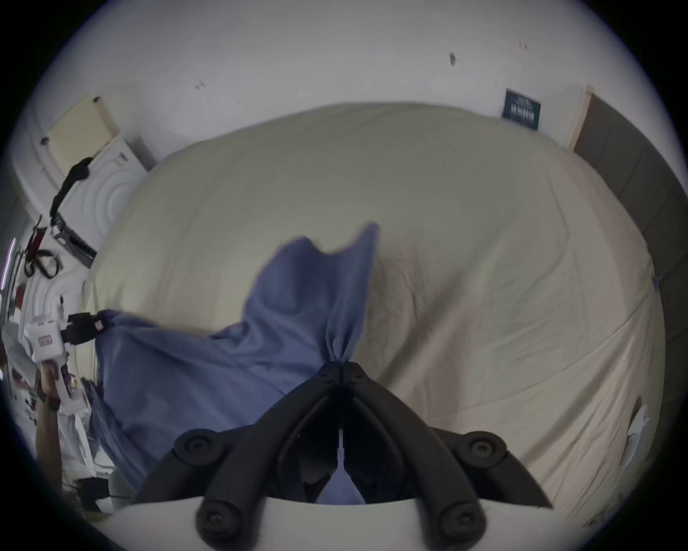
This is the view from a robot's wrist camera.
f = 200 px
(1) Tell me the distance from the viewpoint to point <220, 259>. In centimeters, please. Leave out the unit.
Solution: 25
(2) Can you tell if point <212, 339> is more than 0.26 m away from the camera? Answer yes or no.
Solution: No.
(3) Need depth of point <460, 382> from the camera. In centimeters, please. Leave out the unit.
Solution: 15
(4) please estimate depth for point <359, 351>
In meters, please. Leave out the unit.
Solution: 0.17
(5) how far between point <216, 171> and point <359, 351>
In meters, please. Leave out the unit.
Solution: 0.52
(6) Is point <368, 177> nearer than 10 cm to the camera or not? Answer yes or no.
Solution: No.
